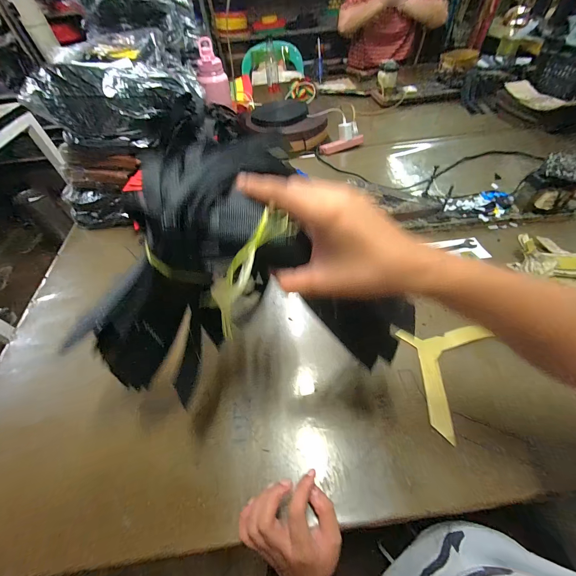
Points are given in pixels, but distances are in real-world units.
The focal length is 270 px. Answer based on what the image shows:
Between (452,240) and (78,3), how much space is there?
119.4 centimetres

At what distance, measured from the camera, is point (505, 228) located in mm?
596

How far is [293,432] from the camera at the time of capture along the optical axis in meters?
0.373

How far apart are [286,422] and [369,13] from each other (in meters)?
1.978

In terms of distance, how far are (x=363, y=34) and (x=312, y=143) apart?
1.160 m

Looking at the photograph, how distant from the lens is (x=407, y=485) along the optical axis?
0.335m

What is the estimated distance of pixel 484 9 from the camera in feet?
5.574

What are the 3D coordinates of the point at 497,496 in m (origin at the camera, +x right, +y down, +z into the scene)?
(0.241, 0.240, 0.314)

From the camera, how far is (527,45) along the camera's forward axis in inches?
54.75

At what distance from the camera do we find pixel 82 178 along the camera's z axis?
2.038 ft

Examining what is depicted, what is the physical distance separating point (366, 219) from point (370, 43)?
1.890 meters

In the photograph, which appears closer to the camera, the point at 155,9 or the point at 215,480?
the point at 215,480

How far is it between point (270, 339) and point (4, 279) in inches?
90.77

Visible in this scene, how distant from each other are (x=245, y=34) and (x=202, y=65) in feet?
6.179

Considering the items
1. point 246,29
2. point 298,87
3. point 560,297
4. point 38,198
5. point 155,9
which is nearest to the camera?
point 560,297

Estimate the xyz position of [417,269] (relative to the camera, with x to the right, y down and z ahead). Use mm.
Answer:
(88, -13, 186)

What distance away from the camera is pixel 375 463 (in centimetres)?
35.1

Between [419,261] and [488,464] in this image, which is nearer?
[419,261]

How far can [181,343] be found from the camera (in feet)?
0.973

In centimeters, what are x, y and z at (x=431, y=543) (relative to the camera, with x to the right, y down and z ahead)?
(17.1, 30.4, 32.4)

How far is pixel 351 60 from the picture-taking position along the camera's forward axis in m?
1.545

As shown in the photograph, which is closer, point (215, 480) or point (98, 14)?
point (215, 480)

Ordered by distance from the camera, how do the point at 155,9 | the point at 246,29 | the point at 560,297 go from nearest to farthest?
the point at 560,297 → the point at 155,9 → the point at 246,29
